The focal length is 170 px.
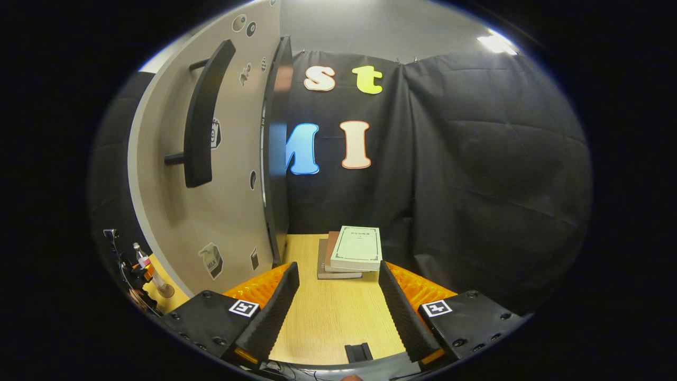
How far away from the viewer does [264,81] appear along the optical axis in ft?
0.944

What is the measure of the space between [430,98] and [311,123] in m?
0.635

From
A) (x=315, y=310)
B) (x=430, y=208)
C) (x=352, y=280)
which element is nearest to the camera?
(x=315, y=310)

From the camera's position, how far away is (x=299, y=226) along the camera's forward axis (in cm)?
80.9

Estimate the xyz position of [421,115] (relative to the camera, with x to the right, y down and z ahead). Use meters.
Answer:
(0.418, -0.461, 0.704)

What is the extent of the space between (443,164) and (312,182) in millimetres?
625

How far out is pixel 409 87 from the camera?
725 millimetres

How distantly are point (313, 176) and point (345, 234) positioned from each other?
0.343 m

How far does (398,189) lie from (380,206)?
13.2 cm

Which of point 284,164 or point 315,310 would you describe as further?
point 284,164

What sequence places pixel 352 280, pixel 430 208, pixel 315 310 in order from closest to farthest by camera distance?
pixel 315 310 → pixel 352 280 → pixel 430 208

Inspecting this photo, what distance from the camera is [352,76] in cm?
75.1

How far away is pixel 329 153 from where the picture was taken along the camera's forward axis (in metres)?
0.796

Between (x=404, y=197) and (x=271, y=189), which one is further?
(x=404, y=197)

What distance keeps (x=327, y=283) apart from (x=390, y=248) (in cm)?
49.2

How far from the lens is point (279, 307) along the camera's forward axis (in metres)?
0.081

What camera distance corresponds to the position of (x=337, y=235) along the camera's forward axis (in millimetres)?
732

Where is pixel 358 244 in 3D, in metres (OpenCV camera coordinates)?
(0.070, 0.207, 0.585)

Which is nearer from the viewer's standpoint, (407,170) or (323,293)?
(323,293)

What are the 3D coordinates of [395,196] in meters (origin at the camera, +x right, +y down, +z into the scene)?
(0.289, 0.010, 0.835)

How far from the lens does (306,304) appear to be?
410 millimetres

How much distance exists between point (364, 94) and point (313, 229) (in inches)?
33.92

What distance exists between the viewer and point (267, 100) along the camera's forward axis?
1.078 ft
